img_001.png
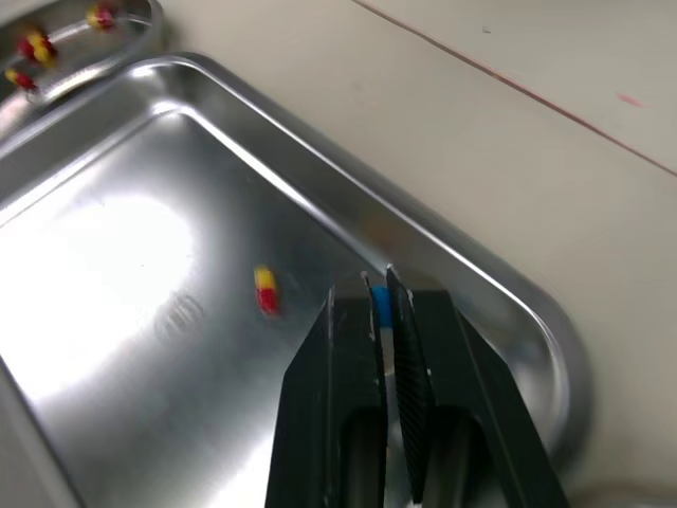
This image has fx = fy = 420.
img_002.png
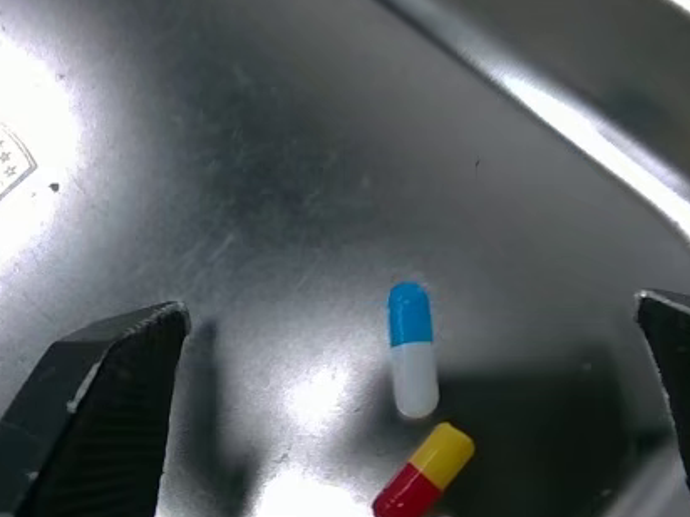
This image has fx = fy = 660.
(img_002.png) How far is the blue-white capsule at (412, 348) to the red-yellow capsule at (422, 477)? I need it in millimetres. 20
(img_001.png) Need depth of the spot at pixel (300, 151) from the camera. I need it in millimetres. 212
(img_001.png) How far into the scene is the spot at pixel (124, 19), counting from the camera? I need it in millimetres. 310
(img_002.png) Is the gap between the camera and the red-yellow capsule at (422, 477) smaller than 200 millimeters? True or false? true
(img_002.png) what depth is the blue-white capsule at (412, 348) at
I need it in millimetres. 107
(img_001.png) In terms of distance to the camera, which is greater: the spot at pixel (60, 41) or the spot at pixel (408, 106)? spot at pixel (60, 41)
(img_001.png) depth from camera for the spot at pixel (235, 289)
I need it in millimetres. 198
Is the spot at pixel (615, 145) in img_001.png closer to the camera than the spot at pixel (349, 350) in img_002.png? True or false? false
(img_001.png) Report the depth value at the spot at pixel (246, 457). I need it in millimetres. 162
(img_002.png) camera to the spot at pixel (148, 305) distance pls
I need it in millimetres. 115
